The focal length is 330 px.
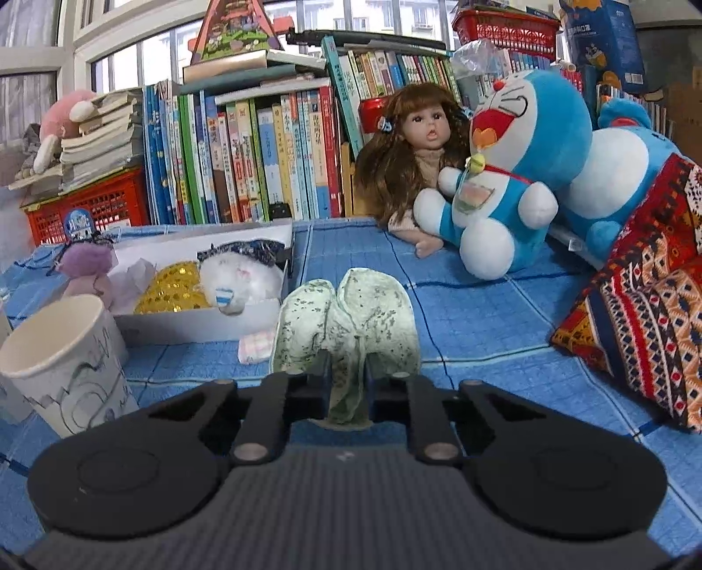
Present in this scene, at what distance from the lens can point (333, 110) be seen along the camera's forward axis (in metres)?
0.49

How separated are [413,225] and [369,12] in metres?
0.63

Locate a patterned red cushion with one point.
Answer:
[650,307]

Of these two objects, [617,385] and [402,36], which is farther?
[402,36]

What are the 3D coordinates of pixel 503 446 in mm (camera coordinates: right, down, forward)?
(31, 33, 54)

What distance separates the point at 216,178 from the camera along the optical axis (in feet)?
1.78

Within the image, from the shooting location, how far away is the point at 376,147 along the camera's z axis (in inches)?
17.48

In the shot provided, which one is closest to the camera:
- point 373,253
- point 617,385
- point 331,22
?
point 617,385

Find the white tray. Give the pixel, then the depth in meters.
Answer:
(198,325), 0.242 meters

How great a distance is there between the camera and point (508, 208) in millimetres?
282

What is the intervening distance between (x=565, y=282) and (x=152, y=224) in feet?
2.19

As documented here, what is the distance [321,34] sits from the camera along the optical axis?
18.73 inches

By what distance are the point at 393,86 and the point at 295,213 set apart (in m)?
0.30

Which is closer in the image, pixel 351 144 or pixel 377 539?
pixel 377 539

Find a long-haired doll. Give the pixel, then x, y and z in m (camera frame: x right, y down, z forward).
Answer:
(417, 149), at (0.098, -0.183, 0.425)

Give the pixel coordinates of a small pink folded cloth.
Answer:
[257,347]

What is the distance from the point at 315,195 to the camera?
0.58 m

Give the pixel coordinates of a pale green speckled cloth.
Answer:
(347,325)

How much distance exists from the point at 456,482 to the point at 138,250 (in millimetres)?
511

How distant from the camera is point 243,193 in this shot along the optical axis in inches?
22.28

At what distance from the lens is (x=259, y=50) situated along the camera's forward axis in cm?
46.5

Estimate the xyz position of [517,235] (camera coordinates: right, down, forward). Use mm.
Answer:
(162, -43, 280)
